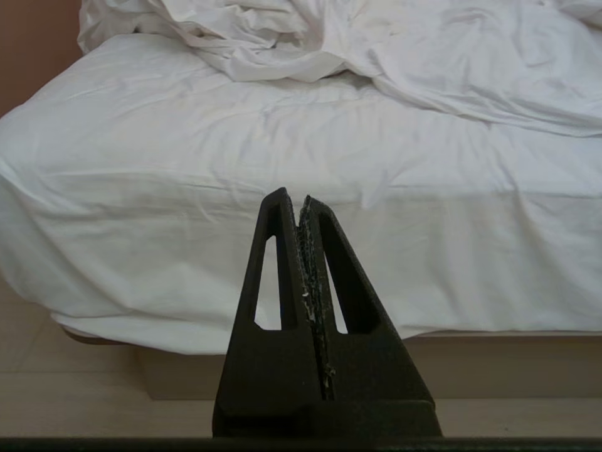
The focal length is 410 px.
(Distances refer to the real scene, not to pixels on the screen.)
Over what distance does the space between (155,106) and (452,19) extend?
49.6 cm

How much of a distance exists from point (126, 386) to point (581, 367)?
88.4 cm

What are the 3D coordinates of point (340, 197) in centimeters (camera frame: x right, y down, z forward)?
(4.3, -3.2, 47.5)

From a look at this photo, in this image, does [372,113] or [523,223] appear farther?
[372,113]

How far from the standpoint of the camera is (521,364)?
78.3 cm

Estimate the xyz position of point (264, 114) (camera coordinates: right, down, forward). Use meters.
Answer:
(-0.050, -0.149, 0.543)

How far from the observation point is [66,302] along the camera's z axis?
1.739 ft

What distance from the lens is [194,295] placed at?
0.523m

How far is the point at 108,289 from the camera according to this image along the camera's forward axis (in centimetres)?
50.6

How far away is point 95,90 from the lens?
0.576 meters

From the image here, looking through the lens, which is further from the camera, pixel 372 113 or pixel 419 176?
pixel 372 113

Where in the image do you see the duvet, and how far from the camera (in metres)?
[399, 56], 0.641 metres

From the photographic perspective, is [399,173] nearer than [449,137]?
Yes

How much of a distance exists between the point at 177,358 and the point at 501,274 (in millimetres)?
530

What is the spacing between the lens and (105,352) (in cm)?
85.7

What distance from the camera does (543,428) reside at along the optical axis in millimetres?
812

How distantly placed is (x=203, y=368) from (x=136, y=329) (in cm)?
22.8

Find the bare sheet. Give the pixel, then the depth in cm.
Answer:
[242,162], 47.3 cm

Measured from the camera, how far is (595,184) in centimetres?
49.8
